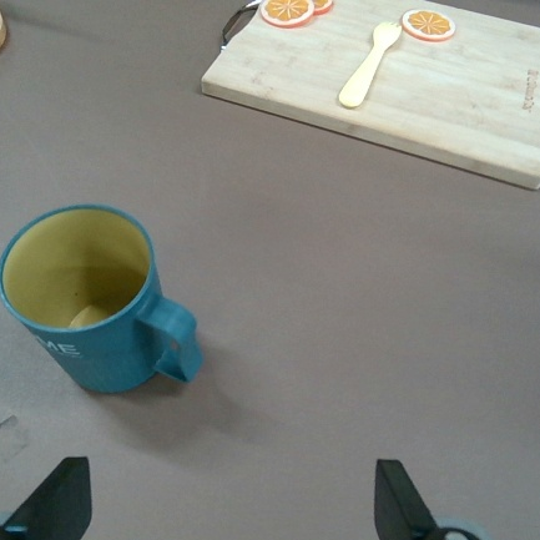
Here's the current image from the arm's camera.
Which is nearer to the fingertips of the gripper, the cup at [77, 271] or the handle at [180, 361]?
handle
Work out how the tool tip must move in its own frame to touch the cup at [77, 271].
4.4 inches to the left, 2.8 inches up, 6.2 inches forward
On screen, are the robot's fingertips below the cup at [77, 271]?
yes
